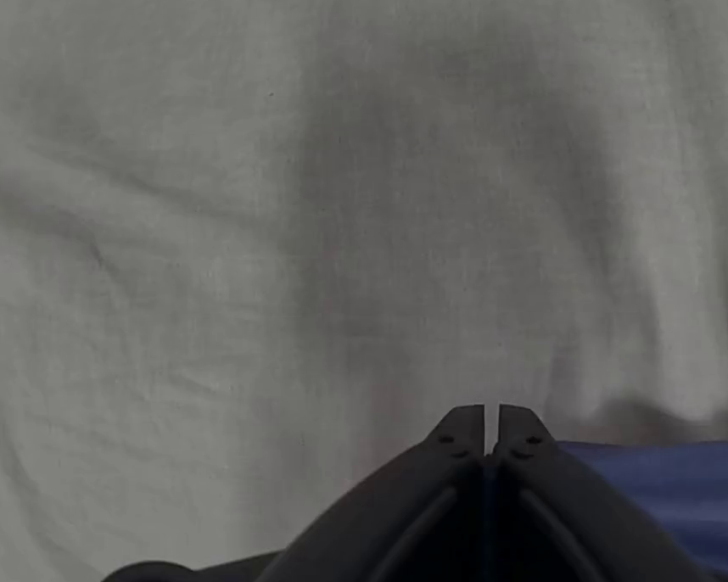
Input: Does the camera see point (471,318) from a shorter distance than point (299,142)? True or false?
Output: True.
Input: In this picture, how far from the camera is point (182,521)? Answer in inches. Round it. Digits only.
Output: 6
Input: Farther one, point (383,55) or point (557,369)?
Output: point (383,55)
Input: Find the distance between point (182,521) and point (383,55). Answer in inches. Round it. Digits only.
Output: 7
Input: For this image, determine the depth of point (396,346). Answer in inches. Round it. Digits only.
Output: 6
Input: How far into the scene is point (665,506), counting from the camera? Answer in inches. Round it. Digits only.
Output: 4
